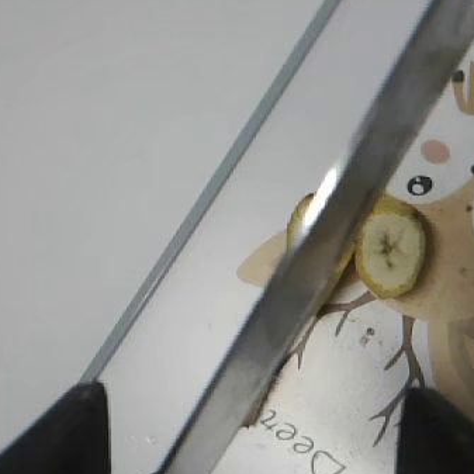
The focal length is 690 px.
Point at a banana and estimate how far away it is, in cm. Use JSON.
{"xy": [388, 256], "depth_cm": 29.2}
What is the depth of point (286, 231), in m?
0.333
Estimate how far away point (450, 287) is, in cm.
30.7
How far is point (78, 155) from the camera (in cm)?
37.7
